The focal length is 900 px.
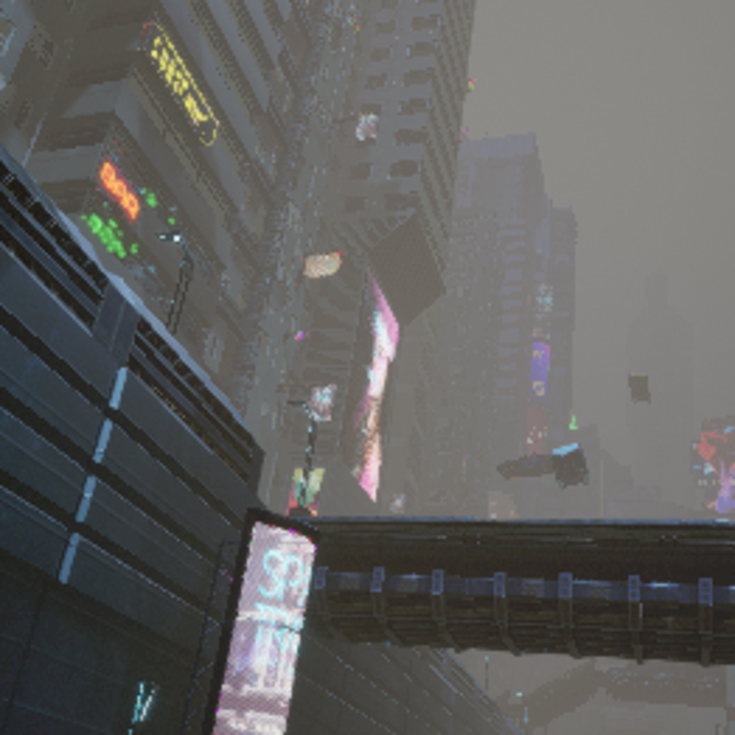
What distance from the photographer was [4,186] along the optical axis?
12.6m

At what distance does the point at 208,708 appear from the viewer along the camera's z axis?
1548 cm

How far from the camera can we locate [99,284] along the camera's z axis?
14684 mm

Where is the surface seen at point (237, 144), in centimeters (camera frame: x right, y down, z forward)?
(-584, -986, 4061)

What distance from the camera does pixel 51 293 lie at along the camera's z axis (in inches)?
528

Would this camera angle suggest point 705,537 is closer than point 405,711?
Yes

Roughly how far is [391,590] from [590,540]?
4.36 meters

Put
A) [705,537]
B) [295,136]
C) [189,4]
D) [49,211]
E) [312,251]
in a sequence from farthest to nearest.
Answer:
1. [312,251]
2. [295,136]
3. [189,4]
4. [705,537]
5. [49,211]

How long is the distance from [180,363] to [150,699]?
5.99 meters

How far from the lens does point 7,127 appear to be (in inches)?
1200

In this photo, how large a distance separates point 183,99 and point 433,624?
79.2 ft

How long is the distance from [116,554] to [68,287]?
4.20 metres

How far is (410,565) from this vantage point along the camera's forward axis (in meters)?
19.4

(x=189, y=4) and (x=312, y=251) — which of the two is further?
(x=312, y=251)

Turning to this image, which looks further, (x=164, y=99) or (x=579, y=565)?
(x=164, y=99)

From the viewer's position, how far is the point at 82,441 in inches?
518

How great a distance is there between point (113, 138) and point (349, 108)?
3987cm

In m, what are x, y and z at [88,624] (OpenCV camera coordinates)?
(-4.22, 3.90, 13.36)

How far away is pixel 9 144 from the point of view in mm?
30562

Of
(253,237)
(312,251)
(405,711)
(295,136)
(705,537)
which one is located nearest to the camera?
(705,537)

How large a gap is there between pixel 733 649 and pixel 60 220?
14844 millimetres

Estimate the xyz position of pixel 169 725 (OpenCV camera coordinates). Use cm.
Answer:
(-345, 625, 1532)

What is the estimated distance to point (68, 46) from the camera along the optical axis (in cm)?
3342
